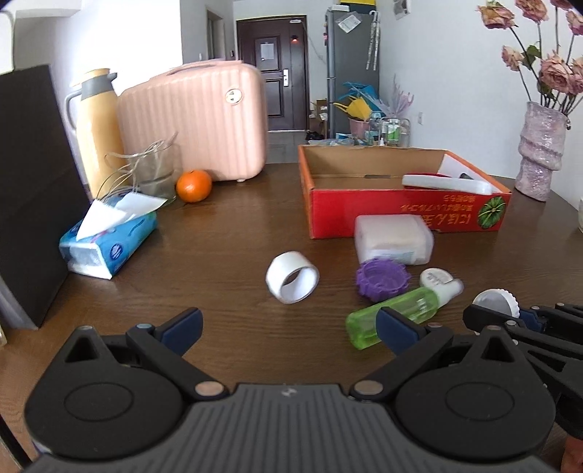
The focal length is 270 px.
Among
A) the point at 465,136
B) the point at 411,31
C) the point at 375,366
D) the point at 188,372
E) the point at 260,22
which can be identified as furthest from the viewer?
the point at 260,22

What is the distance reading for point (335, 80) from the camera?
2533 millimetres

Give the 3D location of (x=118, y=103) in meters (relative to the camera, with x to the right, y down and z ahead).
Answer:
(-0.339, -0.277, 0.410)

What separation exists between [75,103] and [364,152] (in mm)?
688

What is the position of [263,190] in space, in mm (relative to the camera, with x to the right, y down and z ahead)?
(-49, -97, 495)

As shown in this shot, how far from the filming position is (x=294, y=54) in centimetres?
370.3

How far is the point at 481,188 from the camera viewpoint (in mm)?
260

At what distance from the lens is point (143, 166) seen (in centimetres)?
44.0

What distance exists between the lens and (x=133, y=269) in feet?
1.025

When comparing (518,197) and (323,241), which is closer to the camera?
(323,241)

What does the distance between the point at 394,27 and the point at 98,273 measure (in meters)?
2.668

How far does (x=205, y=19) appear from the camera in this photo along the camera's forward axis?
2.346 m

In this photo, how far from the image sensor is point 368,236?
0.290 meters

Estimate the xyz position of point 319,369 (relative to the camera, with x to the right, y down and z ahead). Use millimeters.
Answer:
(24, 101, 200)

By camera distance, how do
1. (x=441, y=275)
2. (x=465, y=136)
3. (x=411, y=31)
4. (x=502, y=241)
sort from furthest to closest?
(x=411, y=31), (x=465, y=136), (x=502, y=241), (x=441, y=275)

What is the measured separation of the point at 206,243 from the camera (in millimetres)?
357

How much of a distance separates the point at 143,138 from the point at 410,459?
0.580 metres

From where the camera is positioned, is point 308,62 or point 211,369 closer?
point 211,369

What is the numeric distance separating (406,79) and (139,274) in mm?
2265

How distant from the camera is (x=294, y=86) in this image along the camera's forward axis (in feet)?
13.191

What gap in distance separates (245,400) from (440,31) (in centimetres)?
185.8

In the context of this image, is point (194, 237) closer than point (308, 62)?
Yes

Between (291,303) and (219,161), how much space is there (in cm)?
34.4
